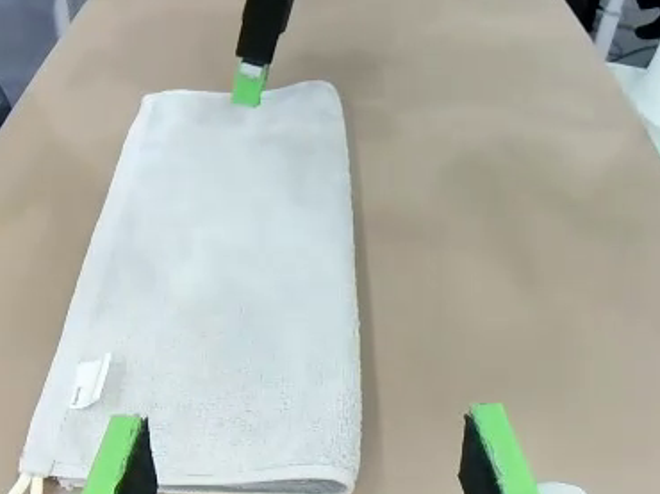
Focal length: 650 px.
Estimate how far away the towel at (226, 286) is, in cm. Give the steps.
Physical span ≈ 18.0 cm
Opposite edges: (78, 280), (356, 292)
Span in pixels = √((356 − 78)² + (292 − 280)²) = 278 px
Depth = focal length × physical span ÷ span in pixels = 650 × 18.0 ÷ 278 = 42.1 cm
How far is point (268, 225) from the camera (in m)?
0.45
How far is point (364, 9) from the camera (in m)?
0.69
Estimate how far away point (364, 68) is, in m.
0.60
